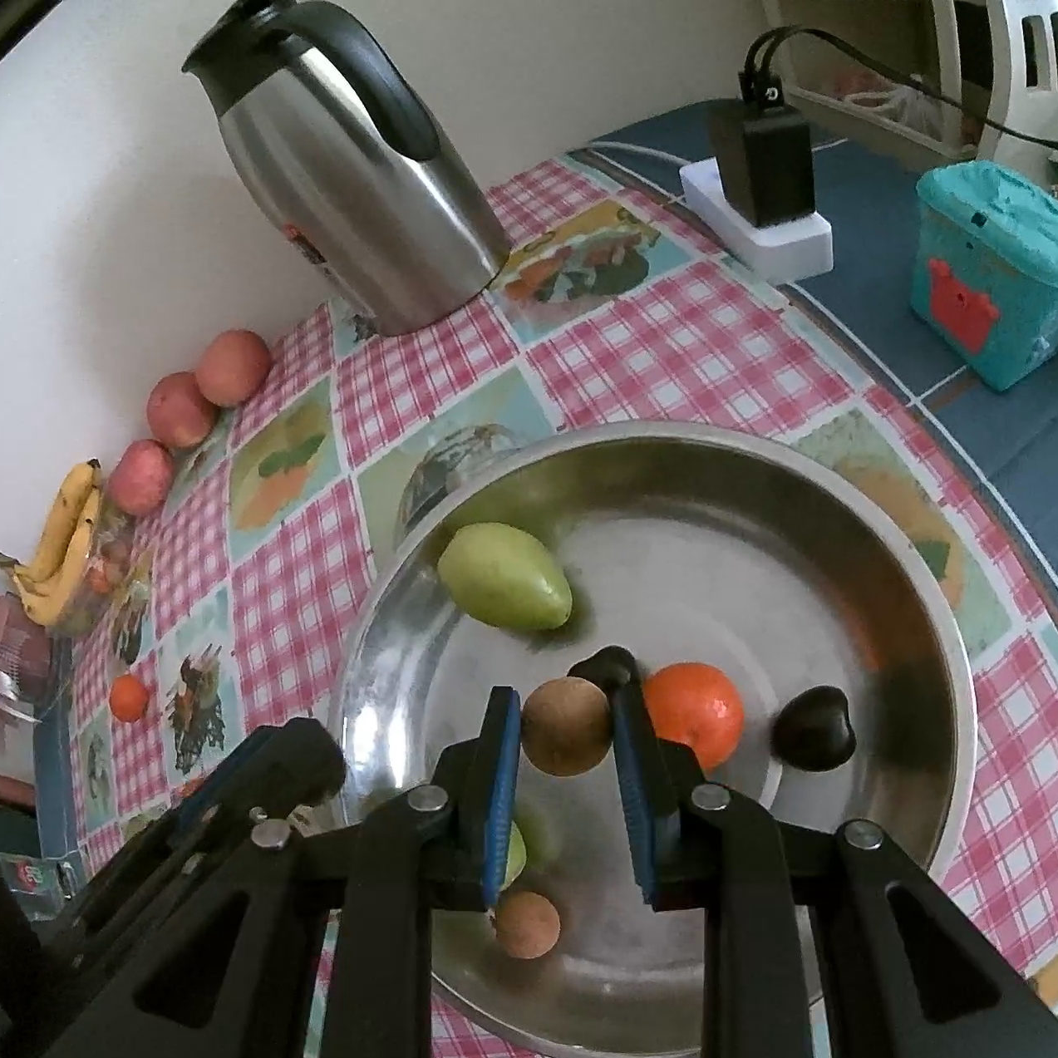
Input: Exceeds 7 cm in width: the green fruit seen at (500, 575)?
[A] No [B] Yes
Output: A
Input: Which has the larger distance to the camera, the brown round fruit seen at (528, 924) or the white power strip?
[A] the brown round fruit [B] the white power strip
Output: B
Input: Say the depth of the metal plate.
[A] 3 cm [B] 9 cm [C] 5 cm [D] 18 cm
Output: D
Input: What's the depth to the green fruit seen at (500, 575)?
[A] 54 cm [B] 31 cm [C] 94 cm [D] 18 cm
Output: D
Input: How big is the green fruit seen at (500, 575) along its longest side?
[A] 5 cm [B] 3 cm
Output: A
